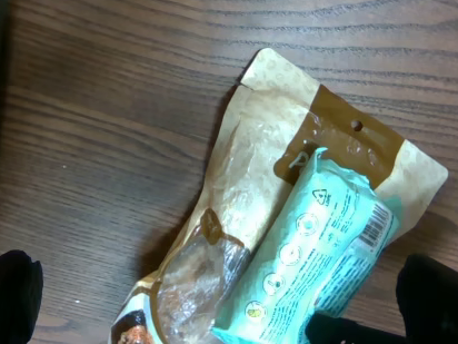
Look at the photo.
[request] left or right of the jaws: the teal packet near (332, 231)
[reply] right
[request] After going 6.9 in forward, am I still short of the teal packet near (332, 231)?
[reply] no
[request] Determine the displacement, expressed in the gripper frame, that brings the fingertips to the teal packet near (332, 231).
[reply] 2.8 in right; 2.3 in down; 3.5 in forward
